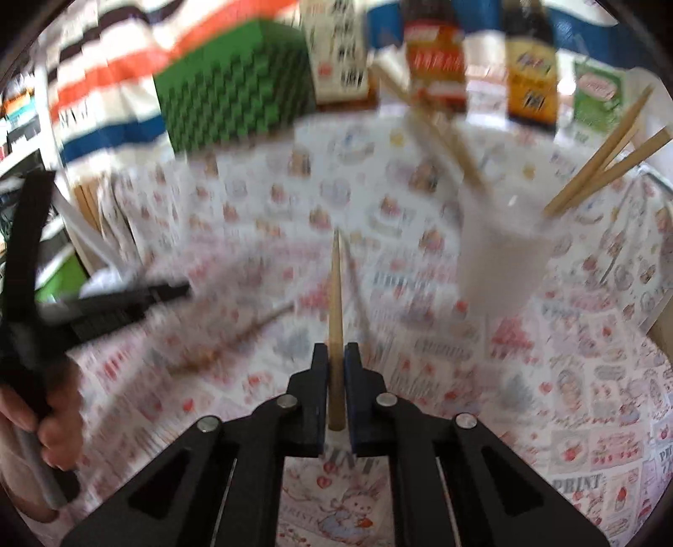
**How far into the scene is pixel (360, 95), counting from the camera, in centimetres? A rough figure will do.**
21 centimetres

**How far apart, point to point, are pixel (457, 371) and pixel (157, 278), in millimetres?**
389 millimetres

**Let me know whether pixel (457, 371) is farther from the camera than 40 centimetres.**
no

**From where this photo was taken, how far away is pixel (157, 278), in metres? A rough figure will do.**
0.32 metres

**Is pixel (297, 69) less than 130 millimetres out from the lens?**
no

